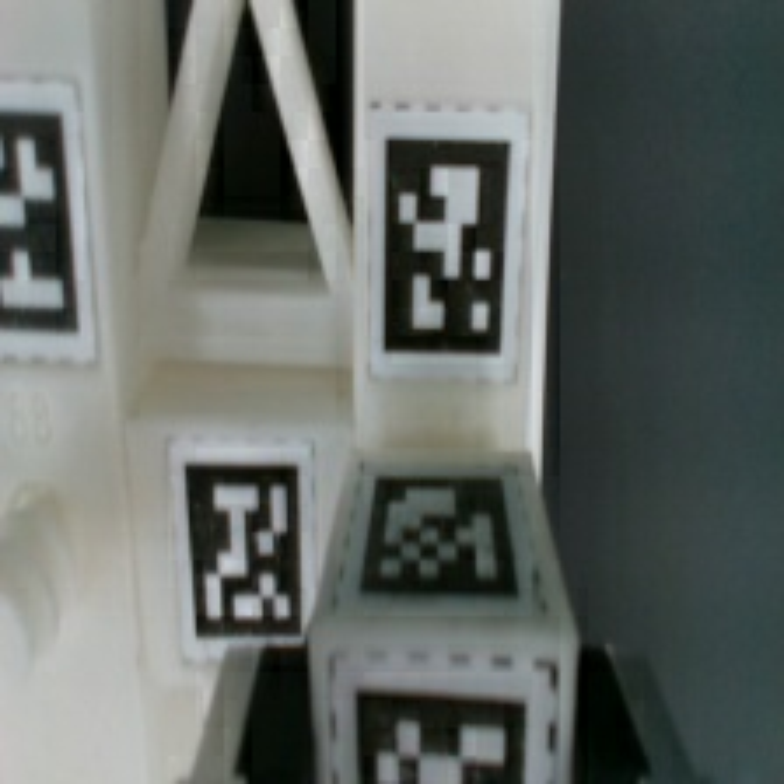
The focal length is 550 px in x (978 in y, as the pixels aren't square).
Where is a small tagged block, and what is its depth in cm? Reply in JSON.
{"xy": [243, 512], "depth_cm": 10.2}
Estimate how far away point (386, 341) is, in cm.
9.7
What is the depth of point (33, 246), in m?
0.093
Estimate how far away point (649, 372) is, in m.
0.201
